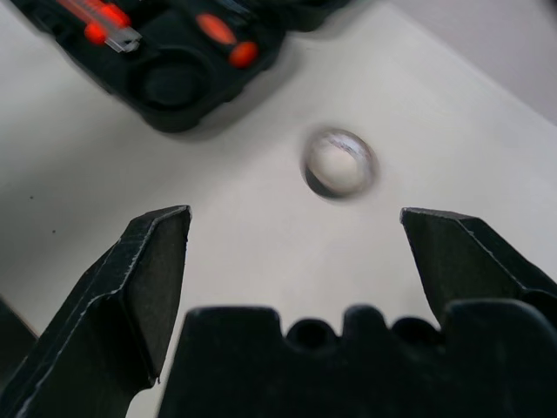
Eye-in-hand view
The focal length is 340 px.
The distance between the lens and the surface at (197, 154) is 25.9 centimetres.
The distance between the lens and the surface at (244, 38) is 27.6 centimetres.
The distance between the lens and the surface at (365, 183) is 26.8 centimetres.
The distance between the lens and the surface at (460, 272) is 7.6 centimetres.
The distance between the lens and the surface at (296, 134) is 27.8 centimetres.
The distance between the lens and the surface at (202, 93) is 25.8 centimetres.
